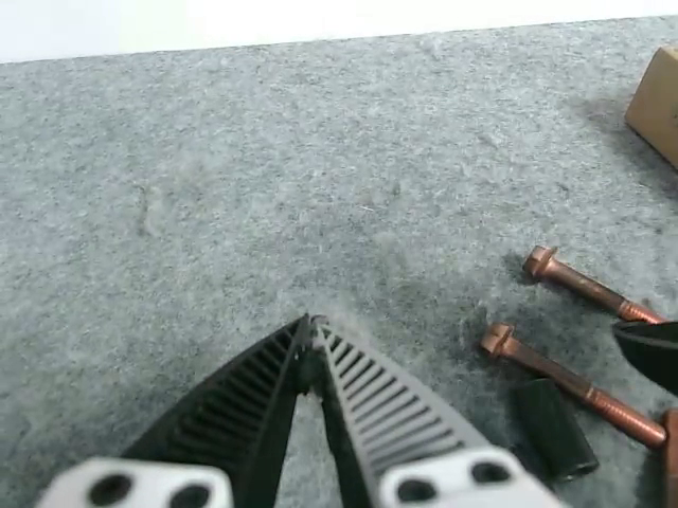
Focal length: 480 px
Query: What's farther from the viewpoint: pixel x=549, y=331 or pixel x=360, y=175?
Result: pixel x=360, y=175
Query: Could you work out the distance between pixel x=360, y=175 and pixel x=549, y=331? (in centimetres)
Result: 14.1 cm
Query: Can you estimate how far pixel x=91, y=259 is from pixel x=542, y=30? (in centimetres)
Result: 40.0 cm
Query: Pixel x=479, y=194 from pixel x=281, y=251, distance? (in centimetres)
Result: 12.1 cm
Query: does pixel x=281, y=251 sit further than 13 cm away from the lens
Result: yes
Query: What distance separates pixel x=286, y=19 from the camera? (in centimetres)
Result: 40.3 cm
